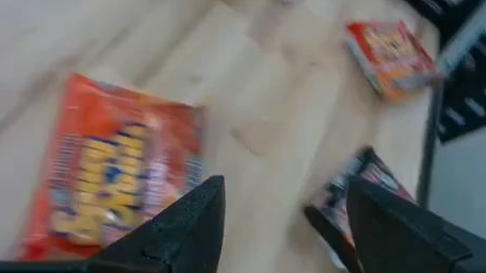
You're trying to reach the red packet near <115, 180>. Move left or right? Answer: left
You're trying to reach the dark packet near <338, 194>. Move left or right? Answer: right
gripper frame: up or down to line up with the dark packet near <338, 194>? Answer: down
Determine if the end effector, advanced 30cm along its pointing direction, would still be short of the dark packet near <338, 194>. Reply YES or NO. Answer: NO.
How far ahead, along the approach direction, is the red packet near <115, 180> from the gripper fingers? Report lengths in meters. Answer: 0.11
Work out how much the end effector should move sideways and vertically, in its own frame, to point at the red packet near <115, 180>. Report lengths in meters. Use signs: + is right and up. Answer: (-0.10, -0.06)
